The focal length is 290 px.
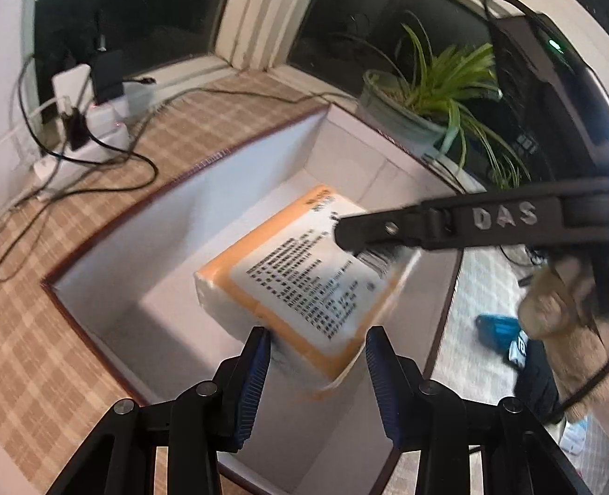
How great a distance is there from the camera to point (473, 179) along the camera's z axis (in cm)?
49.8

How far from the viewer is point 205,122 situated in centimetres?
35.2

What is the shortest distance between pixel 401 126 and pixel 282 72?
0.313 meters

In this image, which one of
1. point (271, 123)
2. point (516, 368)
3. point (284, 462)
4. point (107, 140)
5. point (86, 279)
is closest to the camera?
point (86, 279)

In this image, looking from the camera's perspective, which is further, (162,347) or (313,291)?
(162,347)

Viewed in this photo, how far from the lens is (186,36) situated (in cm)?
35.4

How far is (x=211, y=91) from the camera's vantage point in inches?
15.85

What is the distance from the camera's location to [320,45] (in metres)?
0.460

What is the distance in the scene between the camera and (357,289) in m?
0.131

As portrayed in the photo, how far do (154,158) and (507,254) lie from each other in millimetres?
552

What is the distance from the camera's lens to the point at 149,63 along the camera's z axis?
331 millimetres

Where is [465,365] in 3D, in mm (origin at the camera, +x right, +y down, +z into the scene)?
(183, 133, 270)

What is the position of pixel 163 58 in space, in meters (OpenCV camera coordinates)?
(-0.232, -0.309, 0.350)

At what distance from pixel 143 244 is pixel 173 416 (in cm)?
12.6

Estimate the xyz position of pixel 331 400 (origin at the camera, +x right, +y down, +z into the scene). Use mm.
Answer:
(21, 122, 207)

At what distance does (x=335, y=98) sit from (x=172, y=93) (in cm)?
30.3

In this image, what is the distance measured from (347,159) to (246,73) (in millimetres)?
330

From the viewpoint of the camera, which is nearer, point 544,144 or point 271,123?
point 544,144

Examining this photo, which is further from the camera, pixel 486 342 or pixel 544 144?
pixel 486 342

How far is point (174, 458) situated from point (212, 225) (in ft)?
0.671

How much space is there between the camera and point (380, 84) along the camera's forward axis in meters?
0.397

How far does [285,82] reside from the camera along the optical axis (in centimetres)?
49.6

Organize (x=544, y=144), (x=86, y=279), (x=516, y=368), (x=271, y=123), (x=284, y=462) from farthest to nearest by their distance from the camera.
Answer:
(x=271, y=123)
(x=516, y=368)
(x=284, y=462)
(x=86, y=279)
(x=544, y=144)
